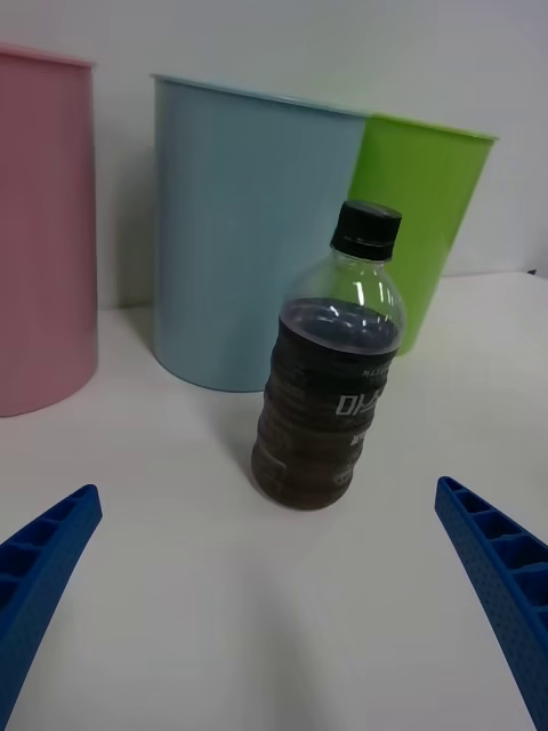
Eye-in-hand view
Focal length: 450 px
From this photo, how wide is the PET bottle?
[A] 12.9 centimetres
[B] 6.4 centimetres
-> B
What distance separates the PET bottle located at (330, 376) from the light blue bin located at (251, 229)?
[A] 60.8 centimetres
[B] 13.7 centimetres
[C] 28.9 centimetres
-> B
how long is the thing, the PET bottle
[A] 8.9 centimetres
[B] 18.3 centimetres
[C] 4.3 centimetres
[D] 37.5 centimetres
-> B
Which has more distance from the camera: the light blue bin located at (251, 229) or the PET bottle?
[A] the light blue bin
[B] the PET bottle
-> A
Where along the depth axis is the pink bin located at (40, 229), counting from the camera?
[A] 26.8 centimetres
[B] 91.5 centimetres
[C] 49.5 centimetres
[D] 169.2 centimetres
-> A
